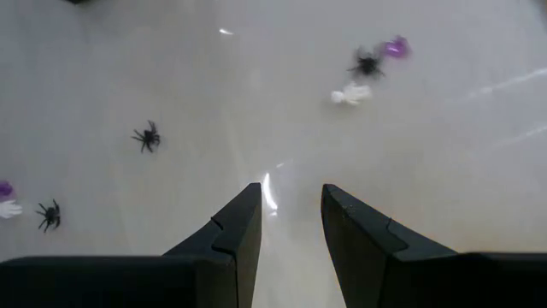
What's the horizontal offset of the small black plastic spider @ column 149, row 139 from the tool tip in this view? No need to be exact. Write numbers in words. Left: one hundred thirty-eight millimetres.
